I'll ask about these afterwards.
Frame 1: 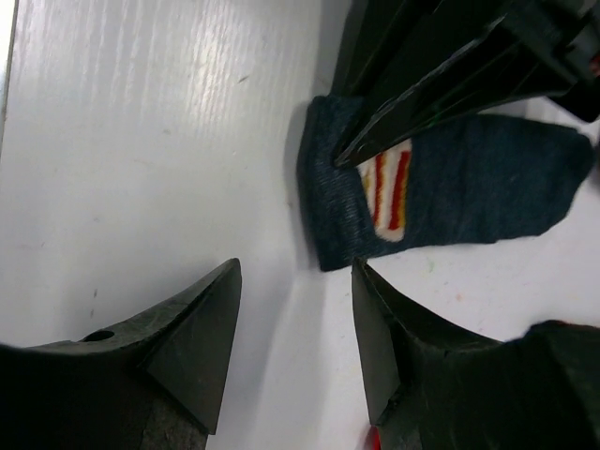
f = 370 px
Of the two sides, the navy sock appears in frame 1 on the right.
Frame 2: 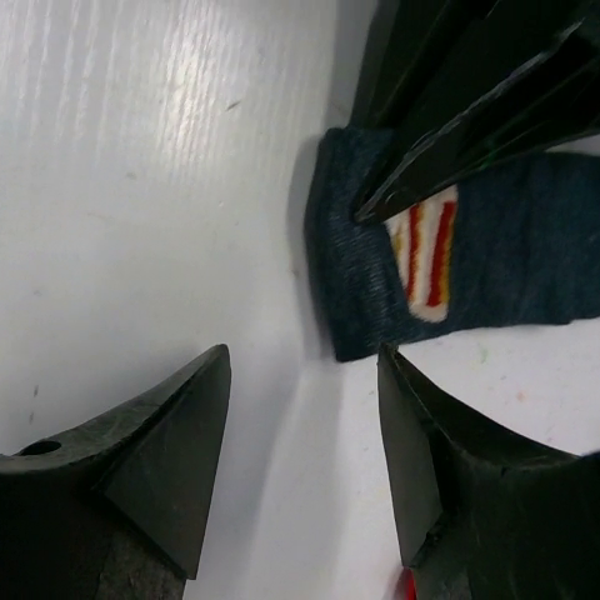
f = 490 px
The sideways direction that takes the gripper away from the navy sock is left.
